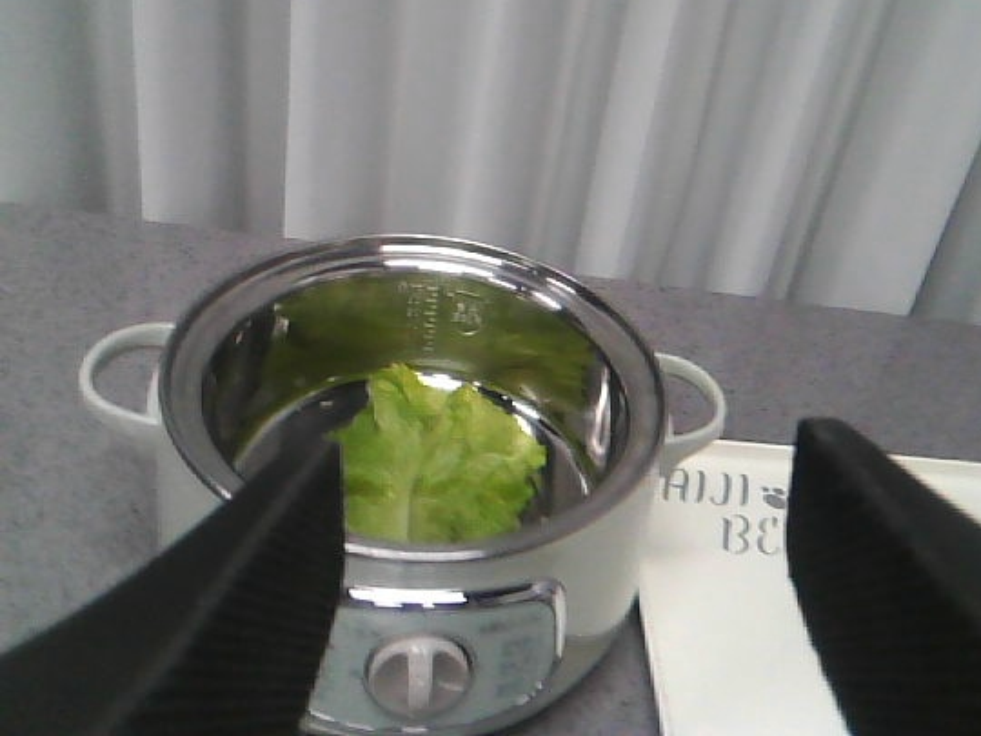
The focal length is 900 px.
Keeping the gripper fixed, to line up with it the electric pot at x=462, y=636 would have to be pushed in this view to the right.
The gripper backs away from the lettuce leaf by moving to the right.
